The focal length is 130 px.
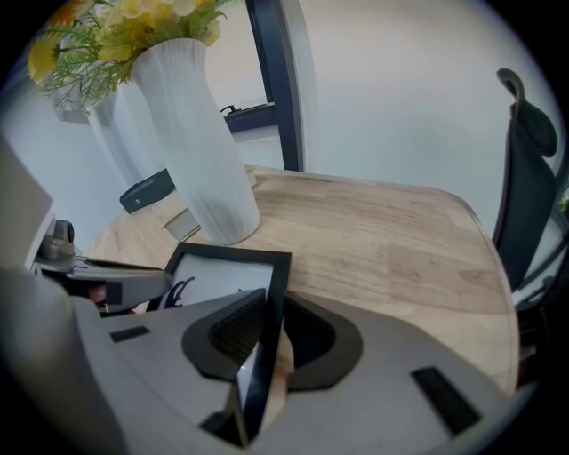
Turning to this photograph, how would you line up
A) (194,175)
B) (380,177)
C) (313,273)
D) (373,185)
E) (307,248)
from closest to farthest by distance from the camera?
(194,175) < (313,273) < (307,248) < (373,185) < (380,177)

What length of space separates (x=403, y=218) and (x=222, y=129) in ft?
0.889

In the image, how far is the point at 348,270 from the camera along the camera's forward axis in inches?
5.18

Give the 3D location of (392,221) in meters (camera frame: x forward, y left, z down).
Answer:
(0.165, -0.171, -0.008)

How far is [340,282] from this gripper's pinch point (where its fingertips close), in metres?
0.073

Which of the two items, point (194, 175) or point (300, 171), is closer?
point (194, 175)

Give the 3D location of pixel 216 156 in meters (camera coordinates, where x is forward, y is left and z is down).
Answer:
(0.116, 0.061, -0.069)

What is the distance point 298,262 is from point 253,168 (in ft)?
0.791

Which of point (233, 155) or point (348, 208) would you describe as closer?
point (233, 155)

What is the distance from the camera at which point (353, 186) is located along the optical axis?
246 mm

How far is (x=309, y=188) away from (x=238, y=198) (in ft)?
0.520

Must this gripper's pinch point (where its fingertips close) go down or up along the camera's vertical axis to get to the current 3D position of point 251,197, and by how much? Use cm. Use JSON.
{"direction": "up", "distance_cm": 9.2}

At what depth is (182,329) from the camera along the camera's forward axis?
0.046 metres

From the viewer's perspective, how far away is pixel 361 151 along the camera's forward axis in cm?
48.5

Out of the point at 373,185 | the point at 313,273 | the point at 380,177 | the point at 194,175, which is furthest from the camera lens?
the point at 380,177

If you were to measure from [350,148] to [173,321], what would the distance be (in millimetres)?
704

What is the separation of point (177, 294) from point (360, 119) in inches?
28.80

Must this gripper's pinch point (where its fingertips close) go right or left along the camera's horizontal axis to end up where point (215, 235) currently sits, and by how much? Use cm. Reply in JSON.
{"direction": "left", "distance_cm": 7.7}

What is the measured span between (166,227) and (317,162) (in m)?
0.654

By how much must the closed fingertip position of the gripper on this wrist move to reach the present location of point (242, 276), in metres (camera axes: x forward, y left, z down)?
(0.019, 0.029, -0.004)

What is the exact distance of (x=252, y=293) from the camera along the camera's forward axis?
0.099 metres

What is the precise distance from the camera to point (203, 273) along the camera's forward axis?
134 mm

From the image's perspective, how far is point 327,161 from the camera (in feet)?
1.921

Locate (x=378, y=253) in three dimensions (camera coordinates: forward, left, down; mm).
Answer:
(137, -119, 32)

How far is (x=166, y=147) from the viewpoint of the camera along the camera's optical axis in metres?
0.095

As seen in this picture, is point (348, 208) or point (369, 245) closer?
point (369, 245)

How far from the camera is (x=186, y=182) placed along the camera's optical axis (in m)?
0.118
